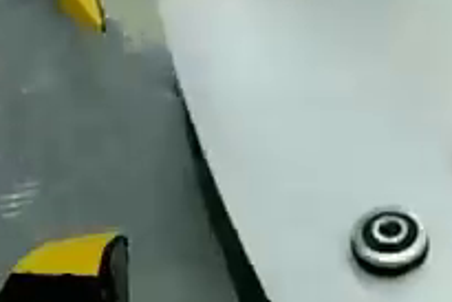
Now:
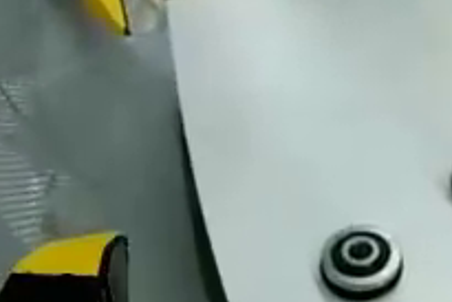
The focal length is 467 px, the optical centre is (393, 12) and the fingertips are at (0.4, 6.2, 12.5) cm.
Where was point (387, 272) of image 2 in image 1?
[415, 249]
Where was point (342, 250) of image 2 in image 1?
[373, 228]
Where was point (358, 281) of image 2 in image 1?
[388, 257]
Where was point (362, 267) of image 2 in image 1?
[391, 245]
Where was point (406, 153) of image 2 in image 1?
[415, 136]
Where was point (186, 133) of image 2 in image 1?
[195, 126]
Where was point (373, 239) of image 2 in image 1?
[401, 218]
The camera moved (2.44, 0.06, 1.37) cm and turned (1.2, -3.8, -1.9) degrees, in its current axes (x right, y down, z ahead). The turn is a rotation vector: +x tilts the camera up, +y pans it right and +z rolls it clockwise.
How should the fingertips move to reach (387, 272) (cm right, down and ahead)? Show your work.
Same point in image 1: (415, 249)
Lens distortion: large, but it has little effect on this depth
With the camera's turn undone = (415, 249) rotated by (-1.2, 3.8, 1.9) degrees = (438, 264)
Disparity in x = 438 - 387 = 51 px
Pixels from centre = 438 - 393 = 45 px
Depth = (focal length × move right - pixels from centre × move ahead) / disparity = (467 × 2.44 - 45 × 1.37) / 51 = (1139.48 - 61.65) / 51 = 1077.83 / 51 = 21.1 cm
Right of the camera ≈ -0.3 cm
Down from the camera ≈ 13.1 cm
From the fingertips = (right, down, depth) - fingertips = (-0.3, 13.1, 21.1) - (0.4, 6.2, 12.5) = (-0.7, 6.9, 8.6) cm
If I closed now, would that point be between the fingertips? no
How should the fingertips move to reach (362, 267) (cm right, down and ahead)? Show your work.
Same point in image 1: (391, 245)
Lens distortion: large, but it has little effect on this depth
With the camera's turn undone = (391, 245) rotated by (-1.2, 3.8, 1.9) degrees = (414, 258)
Disparity in x = 414 - 362 = 52 px
Pixels from centre = 414 - 393 = 21 px
Depth = (focal length × move right - pixels from centre × move ahead) / disparity = (467 × 2.44 - 21 × 1.37) / 52 = (1139.48 - 28.77) / 52 = 1110.71 / 52 = 21.4 cm
Right of the camera ≈ -1.6 cm
Down from the camera ≈ 13.1 cm
From the fingertips = (right, down, depth) - fingertips = (-1.6, 13.1, 21.4) - (0.4, 6.2, 12.5) = (-2.0, 6.9, 8.9) cm
If I closed now, would that point be between the fingertips? no
